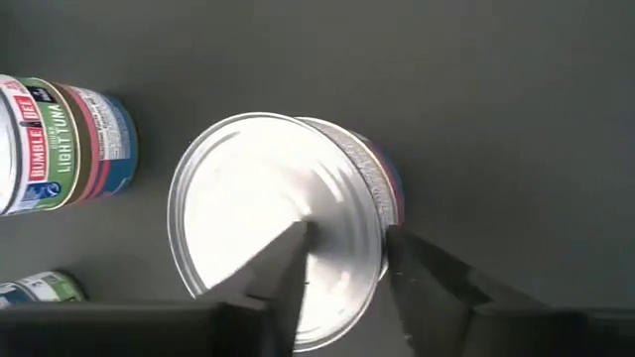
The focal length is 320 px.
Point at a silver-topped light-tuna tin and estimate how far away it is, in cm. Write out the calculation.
Location: (274, 170)
Opposite edges: (177, 167), (382, 270)
Size in pixels = sqrt((382 - 177)^2 + (270 - 167)^2) = 229 px
Actual size ≈ 8.2 cm
Depth = focal length * actual size / size in pixels = 320 * 8.2 / 229 = 11.5 cm
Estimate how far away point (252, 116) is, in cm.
10.7
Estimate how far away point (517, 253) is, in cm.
15.5
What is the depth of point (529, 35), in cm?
14.2
